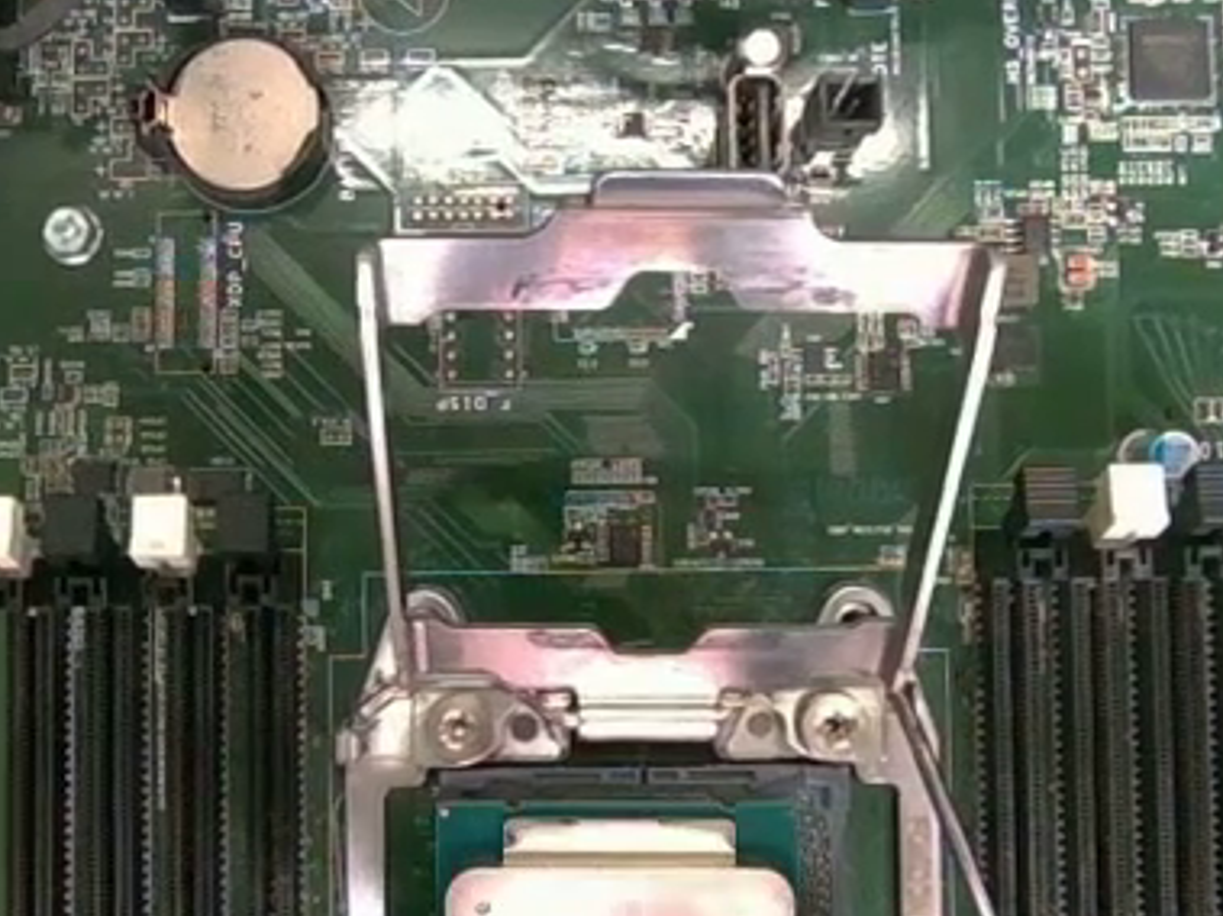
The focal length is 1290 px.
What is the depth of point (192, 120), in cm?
16.3
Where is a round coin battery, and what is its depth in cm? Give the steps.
Position in the image: (233, 111)
Edge pixels: (182, 61), (307, 186)
Size in the image = √((307 - 182)² + (186 - 61)²) = 177 px
Actual size ≈ 2.3 cm
Depth = focal length × actual size / size in the image = 1290 × 2.3 / 177 = 16.8 cm
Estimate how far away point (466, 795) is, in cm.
15.8
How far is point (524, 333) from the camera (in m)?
0.17
